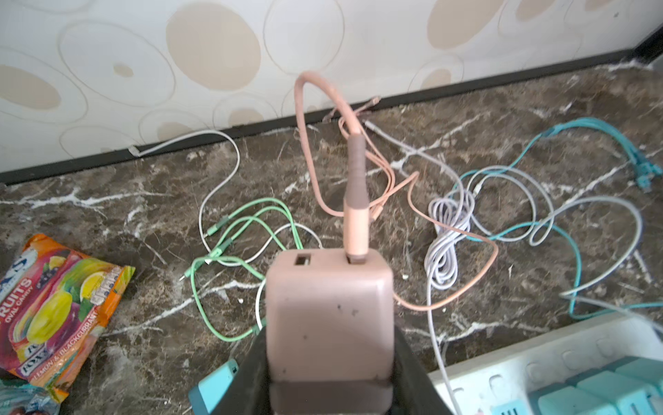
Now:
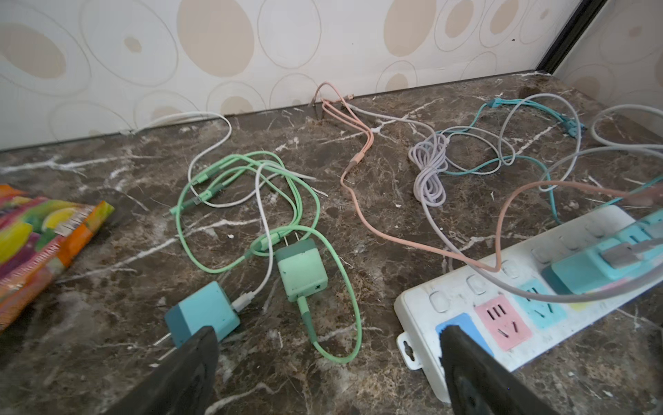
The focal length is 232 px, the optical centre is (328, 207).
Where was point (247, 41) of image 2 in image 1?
[252, 53]
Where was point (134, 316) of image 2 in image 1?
[166, 375]
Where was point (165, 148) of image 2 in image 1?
[174, 183]
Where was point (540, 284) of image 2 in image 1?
[522, 406]
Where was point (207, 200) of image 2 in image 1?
[218, 257]
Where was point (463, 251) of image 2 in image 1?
[460, 339]
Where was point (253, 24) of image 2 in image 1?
[258, 35]
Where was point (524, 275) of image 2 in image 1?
[509, 394]
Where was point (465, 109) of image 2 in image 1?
[513, 133]
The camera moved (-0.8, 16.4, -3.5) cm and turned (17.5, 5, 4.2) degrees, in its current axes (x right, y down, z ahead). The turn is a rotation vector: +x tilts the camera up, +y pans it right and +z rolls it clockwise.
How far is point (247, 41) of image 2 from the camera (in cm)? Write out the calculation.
In image 1: (252, 53)
Lens distortion: small, but non-square pixels can throw off triangulation
Estimated depth ≈ 36.4 cm
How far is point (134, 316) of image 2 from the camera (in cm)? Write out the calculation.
In image 1: (166, 375)
Lens distortion: small, but non-square pixels can throw off triangulation
Estimated depth ≈ 21.2 cm
